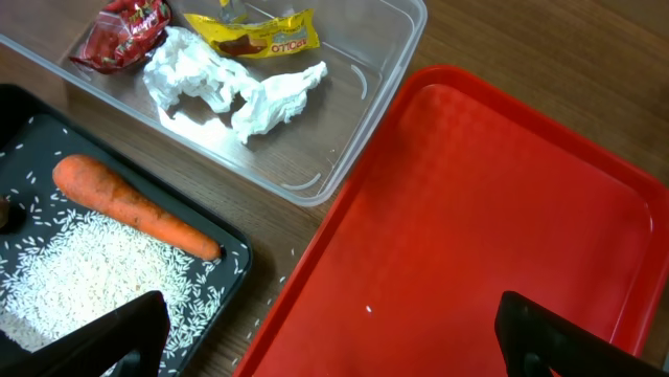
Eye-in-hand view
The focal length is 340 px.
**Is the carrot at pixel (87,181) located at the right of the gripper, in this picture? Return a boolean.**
False

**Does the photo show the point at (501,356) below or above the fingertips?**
Below

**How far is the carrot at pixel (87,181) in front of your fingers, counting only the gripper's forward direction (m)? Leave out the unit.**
0.179

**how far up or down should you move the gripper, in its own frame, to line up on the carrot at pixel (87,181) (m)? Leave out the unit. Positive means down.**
0.043

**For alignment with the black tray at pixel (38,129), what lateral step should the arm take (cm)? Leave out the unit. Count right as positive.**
-27.9

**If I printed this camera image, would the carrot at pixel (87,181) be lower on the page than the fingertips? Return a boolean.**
False

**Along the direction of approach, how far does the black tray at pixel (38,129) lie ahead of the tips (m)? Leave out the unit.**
0.236

